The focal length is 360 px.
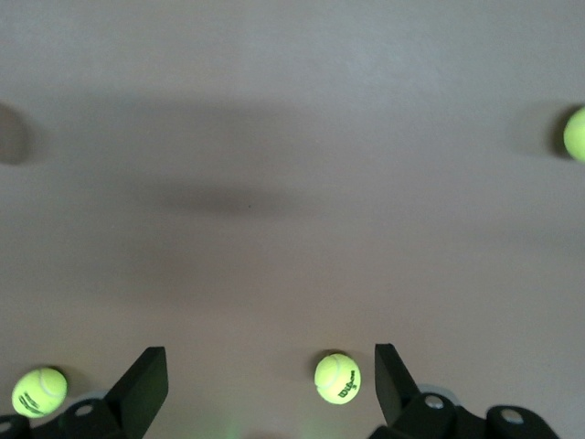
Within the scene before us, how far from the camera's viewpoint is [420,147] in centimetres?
42.9

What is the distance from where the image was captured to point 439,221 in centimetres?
46.3

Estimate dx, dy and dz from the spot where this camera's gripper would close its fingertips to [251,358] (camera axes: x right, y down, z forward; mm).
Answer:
(-57, 157, 391)

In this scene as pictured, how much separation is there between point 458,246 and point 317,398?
0.34 m

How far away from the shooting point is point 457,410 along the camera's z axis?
0.345 ft

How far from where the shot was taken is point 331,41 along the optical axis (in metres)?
0.39

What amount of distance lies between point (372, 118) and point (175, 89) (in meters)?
0.23

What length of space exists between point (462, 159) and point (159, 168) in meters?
0.38

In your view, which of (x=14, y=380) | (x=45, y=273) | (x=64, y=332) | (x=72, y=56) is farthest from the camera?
(x=14, y=380)

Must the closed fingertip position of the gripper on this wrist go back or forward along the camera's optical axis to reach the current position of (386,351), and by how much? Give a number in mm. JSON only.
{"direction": "back", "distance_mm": 25}

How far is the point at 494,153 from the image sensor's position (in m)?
0.43

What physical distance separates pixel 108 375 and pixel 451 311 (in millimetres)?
550

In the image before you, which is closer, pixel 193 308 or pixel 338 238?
pixel 338 238

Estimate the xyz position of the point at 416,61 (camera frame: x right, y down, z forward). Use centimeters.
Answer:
(13.6, -17.9, 39.4)

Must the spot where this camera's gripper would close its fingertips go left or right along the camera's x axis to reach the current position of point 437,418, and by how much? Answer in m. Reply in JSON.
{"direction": "right", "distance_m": 0.050}

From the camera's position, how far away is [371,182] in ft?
1.46

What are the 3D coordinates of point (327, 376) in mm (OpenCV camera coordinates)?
(47, 222, 503)

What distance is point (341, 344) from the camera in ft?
1.77

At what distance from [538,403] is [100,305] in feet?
2.35

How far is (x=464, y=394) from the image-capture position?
0.57 meters

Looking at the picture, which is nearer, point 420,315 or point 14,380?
point 420,315

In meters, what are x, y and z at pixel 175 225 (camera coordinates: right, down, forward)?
(-0.160, 0.006, 0.473)

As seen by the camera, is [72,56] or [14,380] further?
[14,380]

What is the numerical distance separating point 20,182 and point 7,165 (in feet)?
0.08

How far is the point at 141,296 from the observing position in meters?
0.52

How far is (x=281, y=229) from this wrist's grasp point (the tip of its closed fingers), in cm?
31.2

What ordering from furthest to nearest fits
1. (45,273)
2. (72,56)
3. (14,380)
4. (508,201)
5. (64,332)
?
(14,380) → (64,332) → (45,273) → (508,201) → (72,56)
